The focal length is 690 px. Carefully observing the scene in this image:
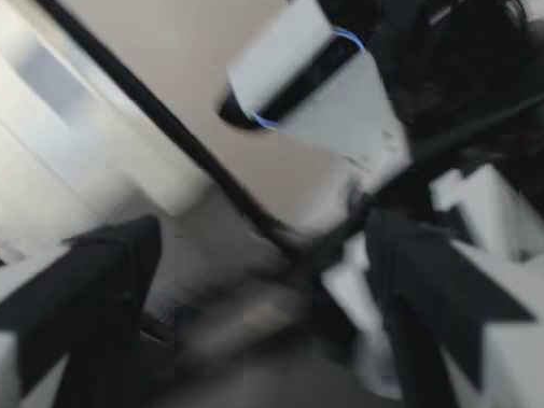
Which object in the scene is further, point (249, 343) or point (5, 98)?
point (5, 98)

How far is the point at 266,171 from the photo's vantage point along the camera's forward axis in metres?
0.866

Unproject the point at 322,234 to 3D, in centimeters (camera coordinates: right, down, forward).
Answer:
(6.5, 3.9, 89.2)

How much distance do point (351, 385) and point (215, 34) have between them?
2.168ft

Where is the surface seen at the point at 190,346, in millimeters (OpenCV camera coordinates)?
(-107, 187, 891)

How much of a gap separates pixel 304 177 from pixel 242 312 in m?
0.197

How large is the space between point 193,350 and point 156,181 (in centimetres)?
86.1

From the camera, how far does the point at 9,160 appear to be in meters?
1.641

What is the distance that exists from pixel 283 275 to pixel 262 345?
0.166 metres

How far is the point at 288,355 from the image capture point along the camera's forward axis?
27.49 inches

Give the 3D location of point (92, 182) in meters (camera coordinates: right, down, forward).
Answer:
(-0.442, -0.053, 1.673)

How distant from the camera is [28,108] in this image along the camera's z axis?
1620 mm

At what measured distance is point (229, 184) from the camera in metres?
0.854

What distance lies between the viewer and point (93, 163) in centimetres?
166.2

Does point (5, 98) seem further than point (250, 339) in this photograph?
Yes

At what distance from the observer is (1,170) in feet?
5.396

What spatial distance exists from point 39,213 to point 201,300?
2.774ft

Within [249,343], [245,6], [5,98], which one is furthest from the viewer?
[5,98]

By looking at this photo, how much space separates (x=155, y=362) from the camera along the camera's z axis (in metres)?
0.873

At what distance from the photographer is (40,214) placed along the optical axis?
167.6cm

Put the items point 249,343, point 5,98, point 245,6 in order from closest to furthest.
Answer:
1. point 249,343
2. point 245,6
3. point 5,98

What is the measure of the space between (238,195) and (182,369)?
22.8 cm
